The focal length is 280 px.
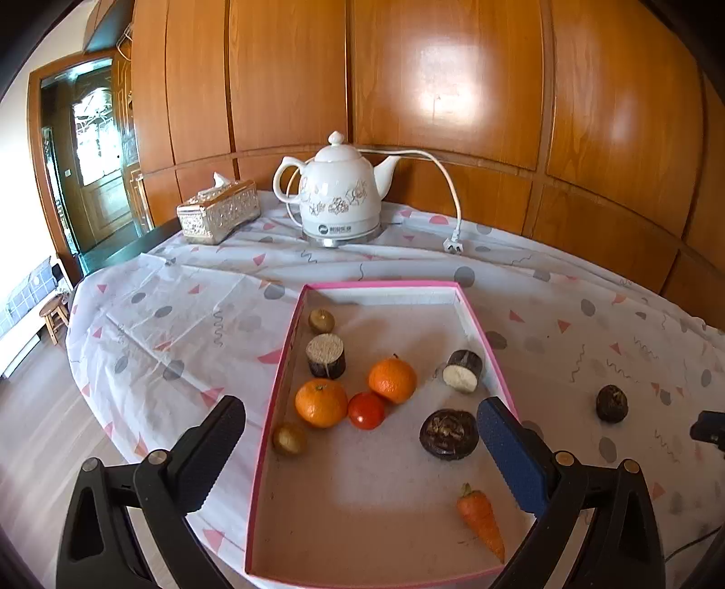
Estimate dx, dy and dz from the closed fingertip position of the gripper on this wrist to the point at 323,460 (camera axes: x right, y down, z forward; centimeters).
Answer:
(-2.8, 7.4, 5.9)

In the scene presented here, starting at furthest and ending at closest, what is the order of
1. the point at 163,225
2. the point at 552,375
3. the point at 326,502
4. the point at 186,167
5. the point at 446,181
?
the point at 186,167, the point at 163,225, the point at 446,181, the point at 552,375, the point at 326,502

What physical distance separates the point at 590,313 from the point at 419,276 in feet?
0.945

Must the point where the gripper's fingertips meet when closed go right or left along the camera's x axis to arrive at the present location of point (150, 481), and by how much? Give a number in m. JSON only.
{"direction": "left", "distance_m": 0.056}

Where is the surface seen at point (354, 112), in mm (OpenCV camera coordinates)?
(-13, -424, 468)

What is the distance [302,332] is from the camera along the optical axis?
299 millimetres

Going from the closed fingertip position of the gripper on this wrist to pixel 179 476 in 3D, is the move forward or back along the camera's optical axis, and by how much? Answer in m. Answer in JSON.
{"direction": "back", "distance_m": 0.075}

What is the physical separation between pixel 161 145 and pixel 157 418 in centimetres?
110.3

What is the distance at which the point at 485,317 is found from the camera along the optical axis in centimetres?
32.0

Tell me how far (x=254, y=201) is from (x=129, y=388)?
502 mm

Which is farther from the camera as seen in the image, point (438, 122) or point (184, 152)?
point (184, 152)

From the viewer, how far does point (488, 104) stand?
0.349 metres

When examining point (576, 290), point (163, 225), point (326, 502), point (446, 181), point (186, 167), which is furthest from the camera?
point (186, 167)

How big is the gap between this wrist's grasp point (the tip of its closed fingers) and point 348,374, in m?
0.129

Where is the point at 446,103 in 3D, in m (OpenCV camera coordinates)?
(0.157, -0.388, 0.382)

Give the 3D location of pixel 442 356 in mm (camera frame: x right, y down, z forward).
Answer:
(83, 41, 270)

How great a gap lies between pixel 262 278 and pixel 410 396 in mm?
282

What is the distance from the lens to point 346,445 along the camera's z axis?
0.656ft

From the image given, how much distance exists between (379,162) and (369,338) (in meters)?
0.403

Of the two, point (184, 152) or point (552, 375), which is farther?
point (184, 152)

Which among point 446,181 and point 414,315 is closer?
point 414,315

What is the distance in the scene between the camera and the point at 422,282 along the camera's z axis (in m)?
0.326

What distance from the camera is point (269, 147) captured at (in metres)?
0.592

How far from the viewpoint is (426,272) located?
377 millimetres

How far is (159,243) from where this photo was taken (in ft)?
1.906

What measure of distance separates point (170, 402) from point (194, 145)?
0.870 meters

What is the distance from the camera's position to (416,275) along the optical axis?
0.379 meters
